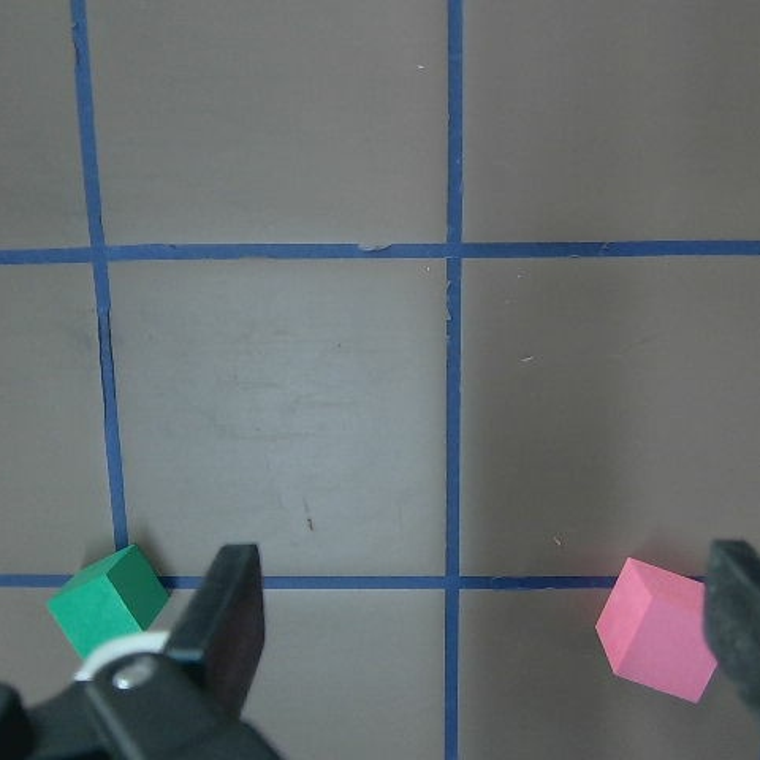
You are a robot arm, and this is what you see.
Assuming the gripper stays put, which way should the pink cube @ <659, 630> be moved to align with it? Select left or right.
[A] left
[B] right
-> A
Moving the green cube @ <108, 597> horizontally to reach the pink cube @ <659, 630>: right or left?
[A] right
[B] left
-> A
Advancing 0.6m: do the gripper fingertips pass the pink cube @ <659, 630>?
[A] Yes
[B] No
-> A
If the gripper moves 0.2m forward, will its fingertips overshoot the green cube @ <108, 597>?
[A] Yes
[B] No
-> B
